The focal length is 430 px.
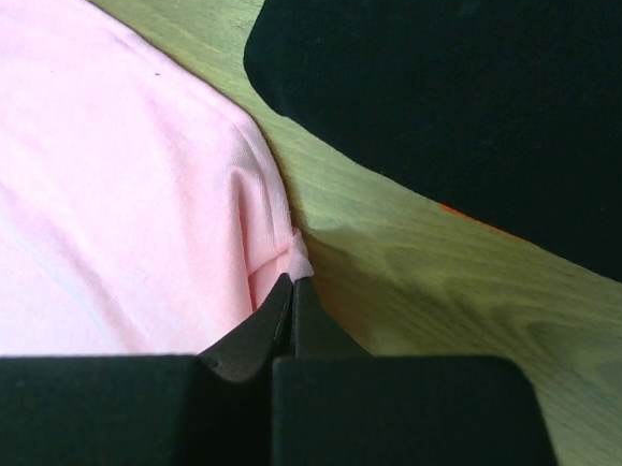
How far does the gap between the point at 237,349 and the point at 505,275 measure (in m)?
0.093

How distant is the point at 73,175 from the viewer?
21.7 centimetres

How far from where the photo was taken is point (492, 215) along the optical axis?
0.099 metres

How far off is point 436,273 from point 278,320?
0.067 m

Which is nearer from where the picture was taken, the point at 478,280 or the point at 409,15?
the point at 409,15

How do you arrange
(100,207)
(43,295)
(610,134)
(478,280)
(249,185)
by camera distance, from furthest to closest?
(43,295) > (100,207) > (249,185) > (478,280) > (610,134)

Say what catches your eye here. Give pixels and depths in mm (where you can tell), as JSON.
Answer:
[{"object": "black t-shirt", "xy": [471, 86], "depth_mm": 94}, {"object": "orange t-shirt", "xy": [451, 209]}]

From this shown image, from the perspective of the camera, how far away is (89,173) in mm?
211

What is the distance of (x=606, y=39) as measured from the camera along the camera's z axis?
8.2 cm

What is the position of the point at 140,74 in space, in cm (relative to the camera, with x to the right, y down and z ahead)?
(-7.4, -6.9, 18.3)

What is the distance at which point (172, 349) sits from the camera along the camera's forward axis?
8.28 inches

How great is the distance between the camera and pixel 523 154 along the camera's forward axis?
0.299 ft

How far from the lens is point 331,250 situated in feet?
0.530

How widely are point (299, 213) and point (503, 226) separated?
82 mm

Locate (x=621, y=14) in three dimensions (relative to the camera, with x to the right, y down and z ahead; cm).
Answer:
(6.0, -4.2, 8.1)

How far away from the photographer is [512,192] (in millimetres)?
94

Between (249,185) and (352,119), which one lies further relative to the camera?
(249,185)

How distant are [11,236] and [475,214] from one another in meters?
0.269
